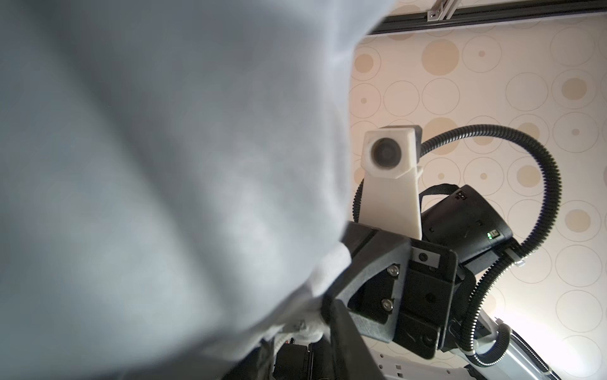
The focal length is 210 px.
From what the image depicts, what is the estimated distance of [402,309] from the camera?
15.1 centimetres

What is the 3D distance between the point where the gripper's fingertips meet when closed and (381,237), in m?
0.08

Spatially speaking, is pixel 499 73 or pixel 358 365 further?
pixel 499 73

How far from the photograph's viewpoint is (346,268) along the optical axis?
118 millimetres

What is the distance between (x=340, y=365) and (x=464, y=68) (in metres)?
0.82

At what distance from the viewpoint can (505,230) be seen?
0.19 m

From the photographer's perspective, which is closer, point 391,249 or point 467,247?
point 391,249

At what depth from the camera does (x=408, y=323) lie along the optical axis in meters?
0.14

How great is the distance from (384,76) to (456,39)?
219 millimetres

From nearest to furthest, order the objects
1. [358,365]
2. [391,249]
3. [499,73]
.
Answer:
1. [358,365]
2. [391,249]
3. [499,73]

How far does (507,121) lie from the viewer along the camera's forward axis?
59.9 centimetres

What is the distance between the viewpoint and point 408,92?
65.7cm

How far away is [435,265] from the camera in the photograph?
15.0 cm

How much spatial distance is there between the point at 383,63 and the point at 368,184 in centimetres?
65.2

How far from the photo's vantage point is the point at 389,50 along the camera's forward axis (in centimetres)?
67.2

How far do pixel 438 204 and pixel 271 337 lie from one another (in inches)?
8.52

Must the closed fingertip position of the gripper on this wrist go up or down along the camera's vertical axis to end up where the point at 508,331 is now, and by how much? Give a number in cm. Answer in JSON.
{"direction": "down", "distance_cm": 11.9}

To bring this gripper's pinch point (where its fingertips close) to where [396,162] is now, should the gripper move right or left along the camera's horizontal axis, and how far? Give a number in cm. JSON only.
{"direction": "right", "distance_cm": 7.0}

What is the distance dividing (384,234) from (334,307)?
8.0cm

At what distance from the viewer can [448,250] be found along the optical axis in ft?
0.49

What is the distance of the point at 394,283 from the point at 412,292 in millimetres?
25

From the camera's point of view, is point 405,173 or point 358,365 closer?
point 358,365

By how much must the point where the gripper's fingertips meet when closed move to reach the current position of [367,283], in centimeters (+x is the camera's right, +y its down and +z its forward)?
(4.6, 1.1, 5.1)

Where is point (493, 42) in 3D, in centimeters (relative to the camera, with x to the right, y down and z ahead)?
(55.5, -39.3, 61.0)

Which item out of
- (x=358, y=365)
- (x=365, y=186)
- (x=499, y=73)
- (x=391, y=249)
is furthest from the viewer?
(x=499, y=73)

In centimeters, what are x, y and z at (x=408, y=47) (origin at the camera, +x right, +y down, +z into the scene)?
(33.3, -41.2, 66.0)

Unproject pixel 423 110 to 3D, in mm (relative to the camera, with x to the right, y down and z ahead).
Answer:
(371, -222, 647)
